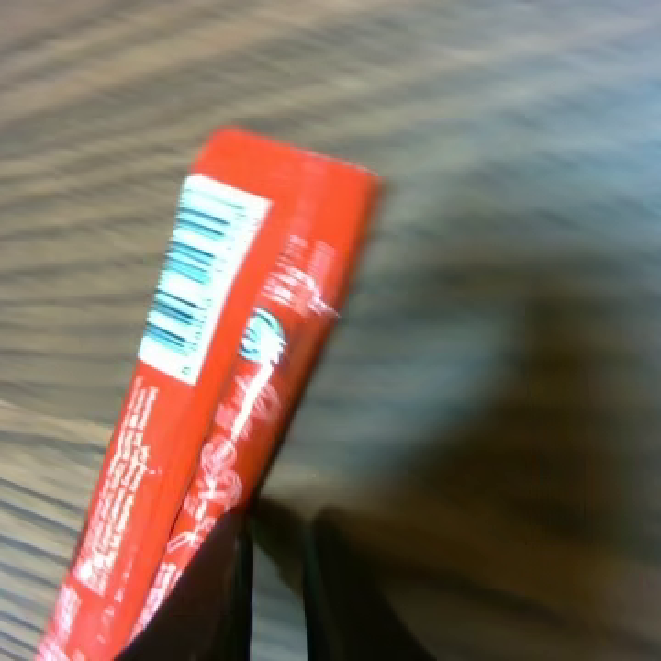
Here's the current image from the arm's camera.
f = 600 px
Q1. What is the longest measurement of the white barcode label?
A1. Approx. 3.4 centimeters.

